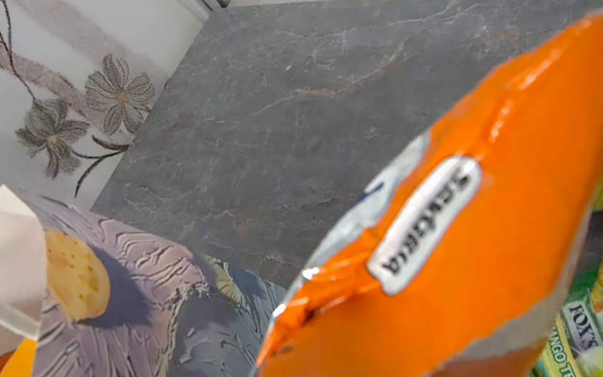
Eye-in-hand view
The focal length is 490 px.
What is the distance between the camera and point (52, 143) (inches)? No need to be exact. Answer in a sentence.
The camera is 24 inches from point (52, 143).
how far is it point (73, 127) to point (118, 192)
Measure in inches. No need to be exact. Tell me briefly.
About 4 inches.
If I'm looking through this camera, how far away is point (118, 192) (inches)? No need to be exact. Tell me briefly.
Roughly 24 inches from the viewpoint.
